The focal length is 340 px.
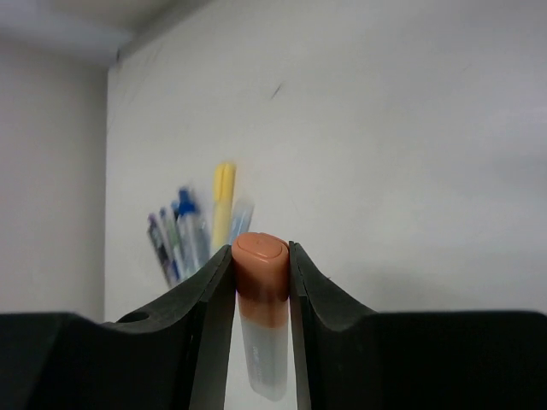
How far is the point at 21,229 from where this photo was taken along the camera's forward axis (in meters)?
0.627

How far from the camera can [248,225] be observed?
0.383 metres

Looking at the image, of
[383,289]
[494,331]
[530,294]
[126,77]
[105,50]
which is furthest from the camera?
[105,50]

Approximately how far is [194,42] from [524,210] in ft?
1.425

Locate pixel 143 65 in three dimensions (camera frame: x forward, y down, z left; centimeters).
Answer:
(57.0, -24.2, 22.4)

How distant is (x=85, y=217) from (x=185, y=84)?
1.334 feet

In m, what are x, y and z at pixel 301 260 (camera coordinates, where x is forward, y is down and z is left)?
(0.119, 0.019, -0.009)

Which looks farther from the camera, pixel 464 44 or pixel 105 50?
pixel 105 50

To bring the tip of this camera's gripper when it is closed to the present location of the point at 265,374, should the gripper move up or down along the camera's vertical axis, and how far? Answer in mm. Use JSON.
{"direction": "down", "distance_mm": 63}

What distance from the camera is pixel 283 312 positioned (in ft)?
0.470

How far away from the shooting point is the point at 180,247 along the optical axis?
47.1 cm

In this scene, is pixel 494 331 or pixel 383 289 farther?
pixel 383 289

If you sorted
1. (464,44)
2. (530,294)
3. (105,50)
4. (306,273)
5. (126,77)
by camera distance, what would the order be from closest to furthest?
1. (306,273)
2. (530,294)
3. (464,44)
4. (126,77)
5. (105,50)

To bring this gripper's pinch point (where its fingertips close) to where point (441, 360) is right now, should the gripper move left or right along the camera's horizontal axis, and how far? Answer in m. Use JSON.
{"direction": "right", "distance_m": 0.020}

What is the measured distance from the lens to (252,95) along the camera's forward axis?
380mm

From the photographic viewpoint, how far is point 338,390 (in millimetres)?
51

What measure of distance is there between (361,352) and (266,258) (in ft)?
0.297

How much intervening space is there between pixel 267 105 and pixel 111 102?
445 millimetres

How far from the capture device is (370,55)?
280mm

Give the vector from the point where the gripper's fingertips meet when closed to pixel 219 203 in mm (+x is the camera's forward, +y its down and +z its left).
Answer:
(252, -24, 61)

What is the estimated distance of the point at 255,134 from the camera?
1.237ft

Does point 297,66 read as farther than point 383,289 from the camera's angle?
Yes

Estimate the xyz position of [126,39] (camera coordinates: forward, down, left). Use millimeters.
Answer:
(647, -325, 288)

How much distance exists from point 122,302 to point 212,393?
613 mm

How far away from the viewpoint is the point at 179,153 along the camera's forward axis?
1.595 ft

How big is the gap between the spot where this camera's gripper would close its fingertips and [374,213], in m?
0.156

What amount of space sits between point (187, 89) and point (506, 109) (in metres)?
0.389
